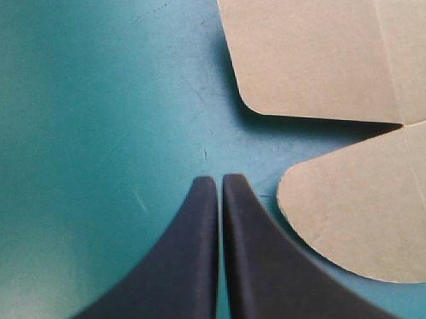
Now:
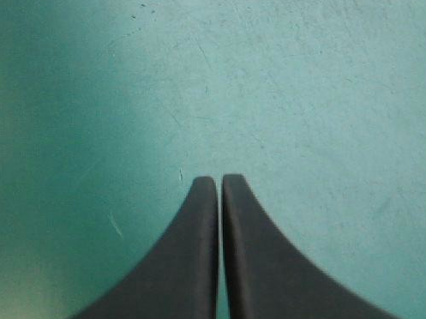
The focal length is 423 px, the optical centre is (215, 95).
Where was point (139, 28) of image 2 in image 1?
[165, 4]
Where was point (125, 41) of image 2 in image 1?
[151, 17]
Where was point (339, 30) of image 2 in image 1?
hidden
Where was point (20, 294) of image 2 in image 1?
[47, 264]
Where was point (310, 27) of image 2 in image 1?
hidden
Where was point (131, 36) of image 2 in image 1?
[157, 12]
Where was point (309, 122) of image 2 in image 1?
hidden
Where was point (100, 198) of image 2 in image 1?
[125, 173]
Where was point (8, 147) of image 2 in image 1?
[35, 120]
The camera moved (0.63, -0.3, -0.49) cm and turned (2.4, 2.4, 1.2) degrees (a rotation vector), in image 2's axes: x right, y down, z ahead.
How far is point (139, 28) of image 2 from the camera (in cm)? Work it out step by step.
Same point in image 1: (165, 4)
Lens distortion: small
Corrected for the turn = (165, 4) rotated by (-2.4, -2.4, -1.2) degrees = (146, 23)
Parallax in x = 146 - 139 = 7 px, too small to triangulate
Depth ≈ 34.4 cm
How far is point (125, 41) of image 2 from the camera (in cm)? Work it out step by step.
Same point in image 1: (151, 17)
Lens distortion: small
Corrected for the turn = (151, 17) rotated by (-2.4, -2.4, -1.2) degrees = (132, 36)
Parallax in x = 132 - 125 = 7 px, too small to triangulate
Depth ≈ 34.0 cm
